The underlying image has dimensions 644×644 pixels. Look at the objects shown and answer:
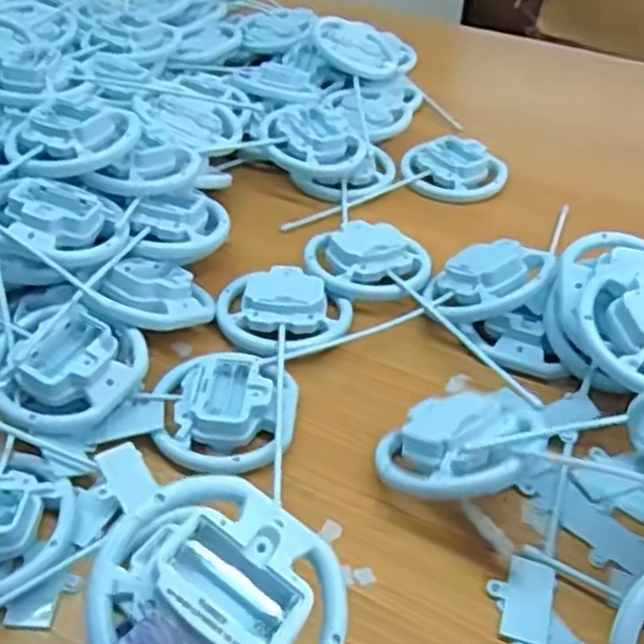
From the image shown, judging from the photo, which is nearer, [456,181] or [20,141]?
[20,141]

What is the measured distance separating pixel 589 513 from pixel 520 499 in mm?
42

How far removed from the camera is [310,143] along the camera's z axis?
735mm

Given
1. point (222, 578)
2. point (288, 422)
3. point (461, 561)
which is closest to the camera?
point (222, 578)

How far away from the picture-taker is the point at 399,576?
1.425 ft

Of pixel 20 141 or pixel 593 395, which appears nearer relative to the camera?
pixel 593 395

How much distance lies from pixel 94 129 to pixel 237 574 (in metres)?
0.427

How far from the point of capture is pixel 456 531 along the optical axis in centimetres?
46.4

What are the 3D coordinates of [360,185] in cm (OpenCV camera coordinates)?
(3.8, -13.7, 76.3)

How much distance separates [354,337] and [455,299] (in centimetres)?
8.5

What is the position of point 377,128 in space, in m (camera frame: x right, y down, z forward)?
(0.059, -0.209, 0.824)

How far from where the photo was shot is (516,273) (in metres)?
0.580

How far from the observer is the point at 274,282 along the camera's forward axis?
0.597 metres

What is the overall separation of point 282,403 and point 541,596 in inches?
7.85

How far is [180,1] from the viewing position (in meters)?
1.051

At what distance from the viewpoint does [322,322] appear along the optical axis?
1.898ft

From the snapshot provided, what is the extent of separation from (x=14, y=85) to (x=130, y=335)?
32.0 centimetres

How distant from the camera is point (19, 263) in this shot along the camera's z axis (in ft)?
1.854

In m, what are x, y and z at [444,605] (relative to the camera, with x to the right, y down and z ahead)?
(0.070, 0.161, 0.423)

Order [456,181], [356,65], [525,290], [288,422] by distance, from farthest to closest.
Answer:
[356,65]
[456,181]
[525,290]
[288,422]

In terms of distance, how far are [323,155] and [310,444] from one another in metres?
0.337

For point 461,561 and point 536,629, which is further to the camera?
point 461,561

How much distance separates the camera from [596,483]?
19.13 inches
